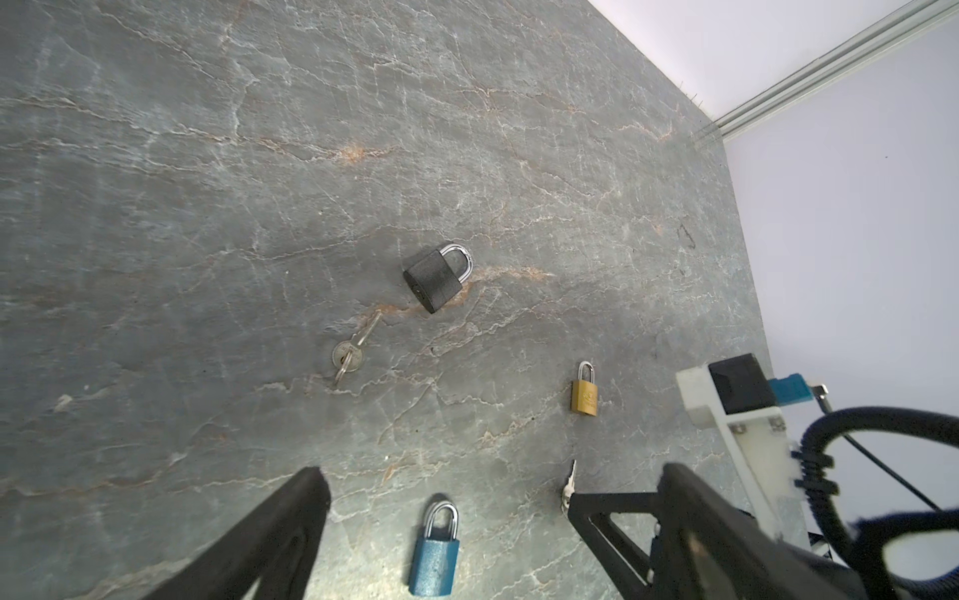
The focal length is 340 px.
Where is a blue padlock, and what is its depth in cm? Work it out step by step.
Pixel: (434, 557)
Opposite edges: (416, 545), (457, 552)
Span in the image = sqrt((457 - 416)^2 + (552 - 545)^2) = 42 px
Physical span: about 2.4 cm
Depth = focal length * physical span / span in the image = 340 * 2.4 / 42 = 19.4 cm
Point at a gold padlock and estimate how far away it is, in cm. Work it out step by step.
Pixel: (584, 388)
Opposite edges: (584, 413), (586, 361)
Span in the image = sqrt((586 - 584)^2 + (413 - 361)^2) = 52 px
Physical span: about 4.6 cm
Depth = focal length * physical span / span in the image = 340 * 4.6 / 52 = 30.1 cm
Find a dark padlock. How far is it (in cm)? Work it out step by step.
Pixel: (434, 284)
Opposite edges: (428, 254), (456, 293)
Span in the image = sqrt((456 - 428)^2 + (293 - 254)^2) = 48 px
Physical span: about 3.1 cm
Depth = focal length * physical span / span in the image = 340 * 3.1 / 48 = 22.0 cm
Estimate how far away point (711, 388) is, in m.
0.197
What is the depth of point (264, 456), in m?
0.163
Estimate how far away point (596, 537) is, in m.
0.209
